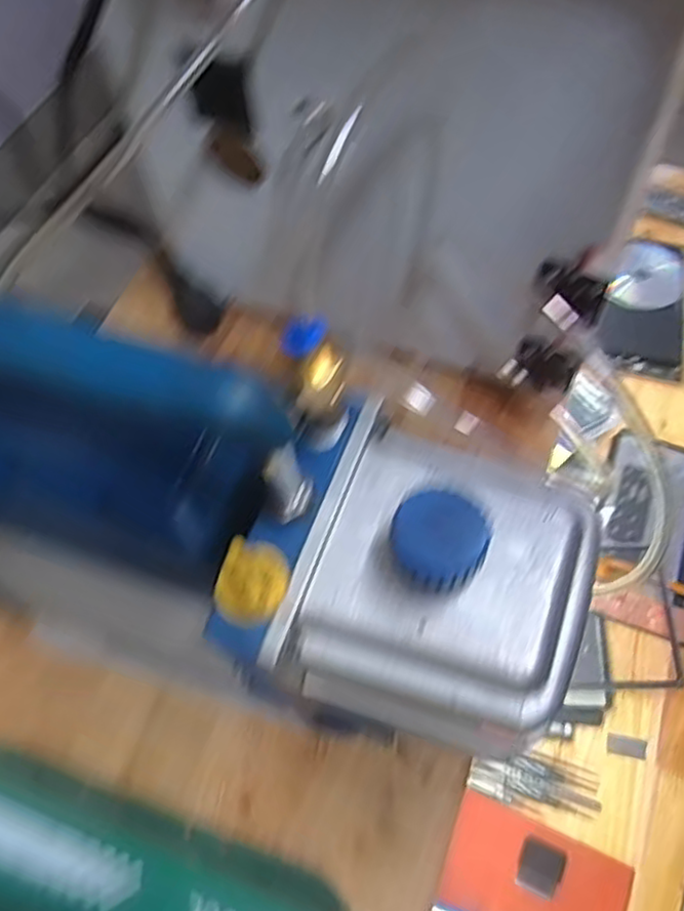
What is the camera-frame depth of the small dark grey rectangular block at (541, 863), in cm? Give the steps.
Opposite edges: (551, 844), (529, 890)
Physical size parallel to the image plane ≈ 4.4 cm
Size in the image = sqrt((551 - 529)^2 + (890 - 844)^2) = 51 px
Focal length ≈ 700 px
Depth = focal length * physical size / size in the image = 700 * 4.4 / 51 = 60.4 cm
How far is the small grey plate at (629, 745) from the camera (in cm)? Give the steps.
Opposite edges: (606, 743), (646, 750)
Physical size parallel to the image plane ≈ 3.8 cm
Size in the image = sqrt((646 - 606)^2 + (750 - 743)^2) = 41 px
Depth = focal length * physical size / size in the image = 700 * 3.8 / 41 = 64.9 cm
